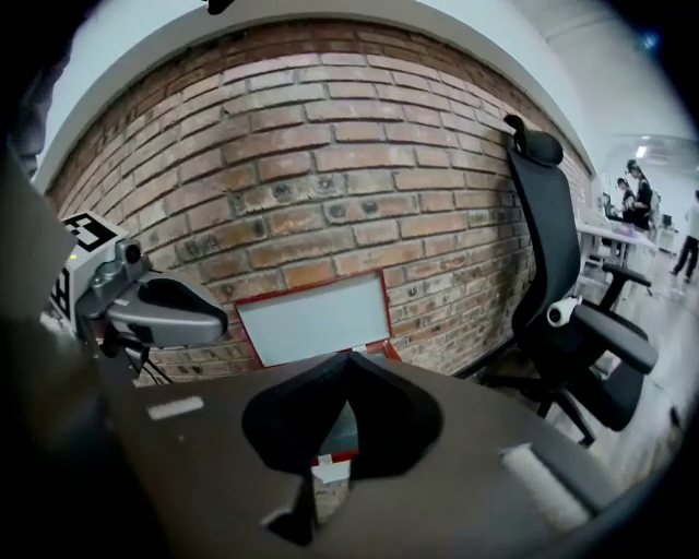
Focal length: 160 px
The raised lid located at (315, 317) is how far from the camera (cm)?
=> 40.0 cm.
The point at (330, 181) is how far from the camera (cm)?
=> 33.2 cm.
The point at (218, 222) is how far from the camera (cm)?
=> 29.9 cm.
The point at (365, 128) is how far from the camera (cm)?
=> 30.9 cm.
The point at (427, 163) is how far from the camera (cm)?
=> 36.2 cm.
